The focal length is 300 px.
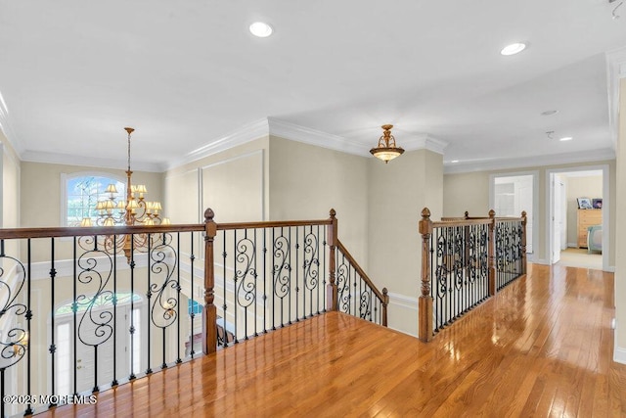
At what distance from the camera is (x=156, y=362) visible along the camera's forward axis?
22.4ft

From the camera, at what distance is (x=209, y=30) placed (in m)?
2.14

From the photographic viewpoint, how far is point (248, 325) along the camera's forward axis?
4.88 m

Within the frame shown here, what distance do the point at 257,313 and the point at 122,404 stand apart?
110 inches

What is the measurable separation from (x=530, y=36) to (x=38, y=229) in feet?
11.2

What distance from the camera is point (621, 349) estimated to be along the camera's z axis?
7.86 ft

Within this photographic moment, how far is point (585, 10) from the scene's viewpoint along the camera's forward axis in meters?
1.92

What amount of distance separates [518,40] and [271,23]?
1.82 m

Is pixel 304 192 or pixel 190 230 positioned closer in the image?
pixel 190 230

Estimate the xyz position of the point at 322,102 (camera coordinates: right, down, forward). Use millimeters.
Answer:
(108, -1237, 3504)

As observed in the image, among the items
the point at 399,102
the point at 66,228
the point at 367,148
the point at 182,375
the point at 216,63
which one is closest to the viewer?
the point at 66,228

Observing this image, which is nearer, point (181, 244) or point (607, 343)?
point (607, 343)

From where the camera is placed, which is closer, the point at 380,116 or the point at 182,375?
the point at 182,375

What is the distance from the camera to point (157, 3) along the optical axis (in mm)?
1870

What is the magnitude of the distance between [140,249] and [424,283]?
6.47 meters

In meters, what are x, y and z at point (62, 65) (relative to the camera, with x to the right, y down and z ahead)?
(-2.17, -1.24, 2.62)

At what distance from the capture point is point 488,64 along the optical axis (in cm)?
261

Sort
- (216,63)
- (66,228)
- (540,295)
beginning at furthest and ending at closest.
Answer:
(540,295) → (216,63) → (66,228)

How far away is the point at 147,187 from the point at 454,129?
722 cm

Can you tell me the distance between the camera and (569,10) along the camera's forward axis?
1910mm

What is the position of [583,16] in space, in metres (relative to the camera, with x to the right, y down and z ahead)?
(1.77, -1.26, 1.97)

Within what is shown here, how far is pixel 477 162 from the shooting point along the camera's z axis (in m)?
7.69

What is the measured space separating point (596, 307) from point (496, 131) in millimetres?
2705
